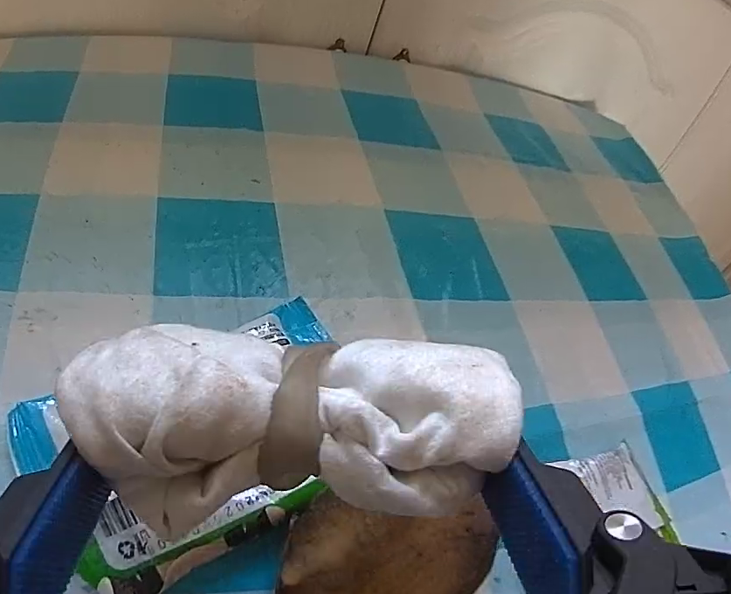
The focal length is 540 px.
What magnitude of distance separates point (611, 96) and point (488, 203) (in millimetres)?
274

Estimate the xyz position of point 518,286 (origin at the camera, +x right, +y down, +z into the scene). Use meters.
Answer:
(0.079, -0.005, 0.268)

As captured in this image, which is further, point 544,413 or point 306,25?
point 306,25

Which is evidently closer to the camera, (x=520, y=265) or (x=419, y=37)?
(x=520, y=265)

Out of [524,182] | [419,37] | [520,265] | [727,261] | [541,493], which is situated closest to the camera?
[541,493]

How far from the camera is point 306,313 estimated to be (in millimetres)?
205

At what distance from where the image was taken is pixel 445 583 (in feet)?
0.473

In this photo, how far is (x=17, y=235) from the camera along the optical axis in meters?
0.192

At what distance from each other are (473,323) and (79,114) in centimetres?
23.1

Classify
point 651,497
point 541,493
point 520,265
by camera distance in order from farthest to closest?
point 520,265, point 651,497, point 541,493

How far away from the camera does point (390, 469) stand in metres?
0.101

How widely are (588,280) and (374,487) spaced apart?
235 millimetres

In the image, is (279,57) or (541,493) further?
(279,57)

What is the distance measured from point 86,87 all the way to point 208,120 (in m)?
0.079

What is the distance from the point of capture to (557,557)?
7.6 cm

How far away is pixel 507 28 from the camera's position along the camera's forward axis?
38.3 cm

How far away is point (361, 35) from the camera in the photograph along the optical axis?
14.38 inches

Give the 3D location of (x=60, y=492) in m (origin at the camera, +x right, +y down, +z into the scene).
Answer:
(-0.053, 0.036, 0.080)

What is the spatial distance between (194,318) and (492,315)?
135 mm

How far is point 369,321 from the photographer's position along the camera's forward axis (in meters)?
0.225

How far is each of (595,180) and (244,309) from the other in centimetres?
28.7

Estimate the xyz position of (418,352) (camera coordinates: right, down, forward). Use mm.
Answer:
(11, 12, 112)

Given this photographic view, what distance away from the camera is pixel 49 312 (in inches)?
7.02
